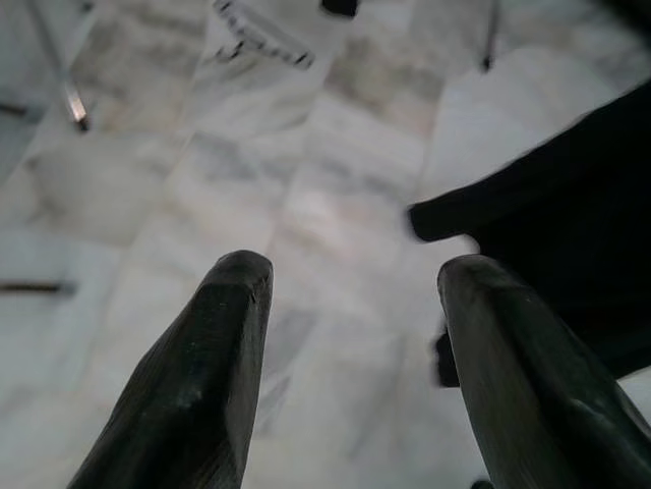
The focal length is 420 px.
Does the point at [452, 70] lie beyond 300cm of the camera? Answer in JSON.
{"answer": false}

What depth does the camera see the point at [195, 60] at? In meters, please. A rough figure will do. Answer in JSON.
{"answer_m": 1.02}

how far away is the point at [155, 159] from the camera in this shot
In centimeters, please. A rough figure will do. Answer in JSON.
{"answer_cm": 89}

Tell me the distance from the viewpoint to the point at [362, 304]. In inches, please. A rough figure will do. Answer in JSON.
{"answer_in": 32}

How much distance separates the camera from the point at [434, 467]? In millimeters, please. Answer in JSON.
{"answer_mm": 736}

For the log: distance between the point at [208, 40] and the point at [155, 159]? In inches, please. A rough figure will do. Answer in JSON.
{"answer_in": 15}

